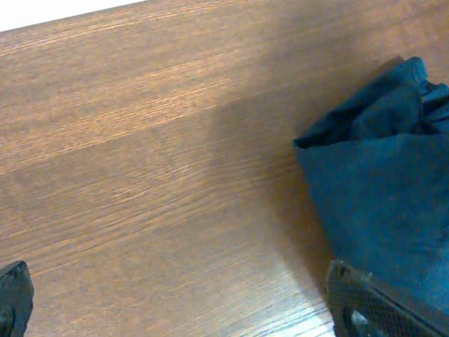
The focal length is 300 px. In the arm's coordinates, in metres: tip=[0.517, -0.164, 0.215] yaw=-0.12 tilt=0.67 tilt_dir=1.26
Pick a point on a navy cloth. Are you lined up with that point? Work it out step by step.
Navy cloth: at (389, 151)
Going straight down, the gripper lands at: (147, 243)
Offset right in the picture ~ 0.220 m
Offset up in the picture ~ 0.087 m
Picture right, in the arm's axes = (cos(yaw), sin(yaw)) = (cos(-0.12), sin(-0.12)) = (0.993, -0.120)
Picture up, in the arm's axes = (-sin(yaw), cos(yaw)) = (0.120, 0.993)
Move = offset right * picture right + offset up * picture up = 0.220 * (0.993, -0.120) + 0.087 * (0.120, 0.993) = (0.229, 0.060) m
Goal = tip + move = (0.517, -0.164) + (0.229, 0.060) = (0.746, -0.104) m
Distance to move = sqrt(0.229**2 + 0.060**2) = 0.237 m
Lined up (within 0.02 m)? 0.237 >= 0.02, so no
